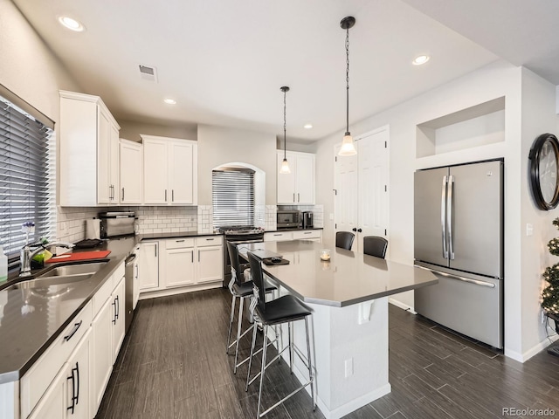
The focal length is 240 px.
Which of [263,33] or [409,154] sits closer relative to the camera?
[263,33]

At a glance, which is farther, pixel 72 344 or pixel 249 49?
pixel 249 49

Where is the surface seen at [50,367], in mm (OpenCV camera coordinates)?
(-938, 649, 988)

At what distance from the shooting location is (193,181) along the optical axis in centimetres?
427

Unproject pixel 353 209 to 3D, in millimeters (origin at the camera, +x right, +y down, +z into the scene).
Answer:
(1313, 8, 4297)

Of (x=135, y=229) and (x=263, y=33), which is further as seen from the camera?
(x=135, y=229)

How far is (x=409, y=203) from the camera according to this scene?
10.8 feet

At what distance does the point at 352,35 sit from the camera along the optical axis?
2043 millimetres

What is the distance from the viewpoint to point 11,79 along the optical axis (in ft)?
5.60

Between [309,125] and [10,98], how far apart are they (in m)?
3.68

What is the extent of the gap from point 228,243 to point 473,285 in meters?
2.57

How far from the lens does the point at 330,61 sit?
7.94ft

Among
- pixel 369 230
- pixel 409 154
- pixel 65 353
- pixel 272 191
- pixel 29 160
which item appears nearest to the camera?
pixel 65 353

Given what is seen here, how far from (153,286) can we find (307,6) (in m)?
3.97

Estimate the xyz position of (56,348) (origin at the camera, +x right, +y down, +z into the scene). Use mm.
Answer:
(-962, 601, 1041)

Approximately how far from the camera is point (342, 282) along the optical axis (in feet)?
5.22

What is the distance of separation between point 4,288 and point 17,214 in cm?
73

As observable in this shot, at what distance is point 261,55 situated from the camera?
234cm

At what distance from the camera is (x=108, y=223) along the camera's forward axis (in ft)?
11.0

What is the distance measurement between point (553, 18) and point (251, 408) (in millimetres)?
3431

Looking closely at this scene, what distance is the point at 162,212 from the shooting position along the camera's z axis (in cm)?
433

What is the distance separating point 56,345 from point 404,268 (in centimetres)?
215

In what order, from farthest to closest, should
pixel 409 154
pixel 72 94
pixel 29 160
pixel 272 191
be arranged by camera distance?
pixel 272 191 > pixel 409 154 > pixel 72 94 > pixel 29 160
